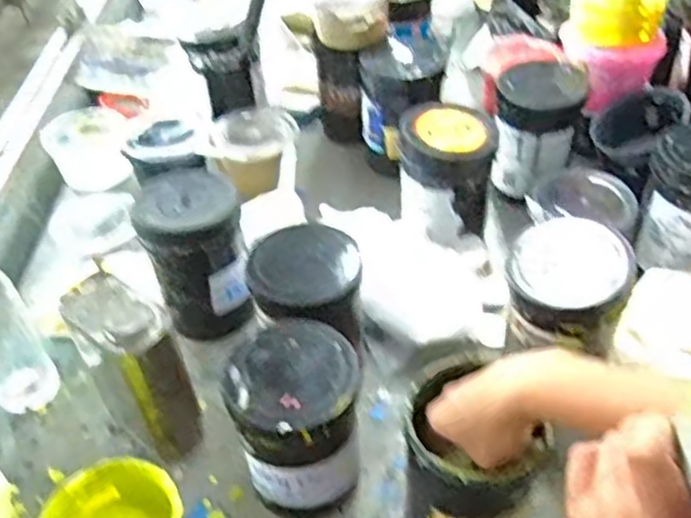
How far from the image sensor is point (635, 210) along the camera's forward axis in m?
0.862

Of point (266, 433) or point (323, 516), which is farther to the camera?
point (323, 516)

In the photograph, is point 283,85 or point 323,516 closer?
point 323,516

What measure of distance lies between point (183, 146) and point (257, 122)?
0.111m

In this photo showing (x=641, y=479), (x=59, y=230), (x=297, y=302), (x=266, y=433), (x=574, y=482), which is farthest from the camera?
(x=59, y=230)

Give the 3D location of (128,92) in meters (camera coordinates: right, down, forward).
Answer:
(-0.375, -0.289, 1.235)

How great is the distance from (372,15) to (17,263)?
0.588 meters

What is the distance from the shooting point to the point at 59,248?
3.119 ft

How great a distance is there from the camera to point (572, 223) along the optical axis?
2.157ft

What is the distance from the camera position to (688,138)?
78.8 centimetres

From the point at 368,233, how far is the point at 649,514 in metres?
0.615

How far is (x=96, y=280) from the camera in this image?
0.660 m

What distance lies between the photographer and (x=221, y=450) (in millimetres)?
724

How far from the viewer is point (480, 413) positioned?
49.7 cm

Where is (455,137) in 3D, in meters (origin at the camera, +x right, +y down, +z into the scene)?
(0.126, -0.138, 0.813)

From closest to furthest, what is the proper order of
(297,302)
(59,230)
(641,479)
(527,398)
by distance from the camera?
(641,479) → (527,398) → (297,302) → (59,230)

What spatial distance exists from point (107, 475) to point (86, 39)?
94.0 cm

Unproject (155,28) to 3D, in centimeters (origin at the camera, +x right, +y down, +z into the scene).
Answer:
(-38.4, -46.5, 144.1)

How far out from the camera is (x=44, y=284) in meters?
0.884

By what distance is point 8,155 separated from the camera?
1.125m

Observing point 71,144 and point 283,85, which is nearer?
point 71,144

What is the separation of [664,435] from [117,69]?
1.163 metres

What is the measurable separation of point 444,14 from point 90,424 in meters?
1.026
